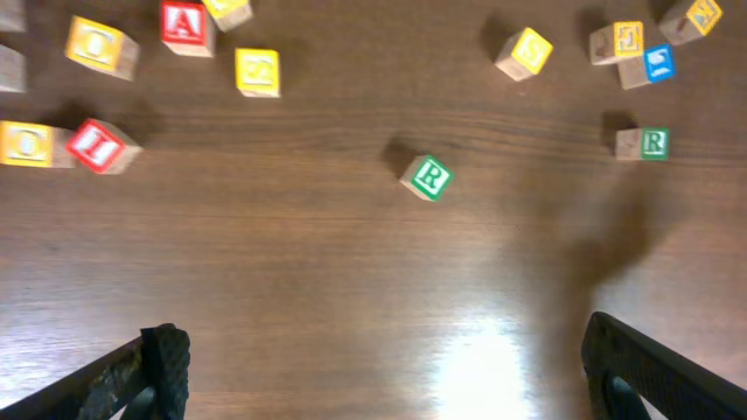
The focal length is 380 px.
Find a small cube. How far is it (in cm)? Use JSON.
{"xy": [99, 145], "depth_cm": 27.7}
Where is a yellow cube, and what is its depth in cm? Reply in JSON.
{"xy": [258, 62], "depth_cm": 29.3}
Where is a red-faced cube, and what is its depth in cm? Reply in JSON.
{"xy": [188, 27], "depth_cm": 28.1}
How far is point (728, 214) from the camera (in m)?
0.432
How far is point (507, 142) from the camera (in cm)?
37.1
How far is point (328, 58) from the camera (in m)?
0.331
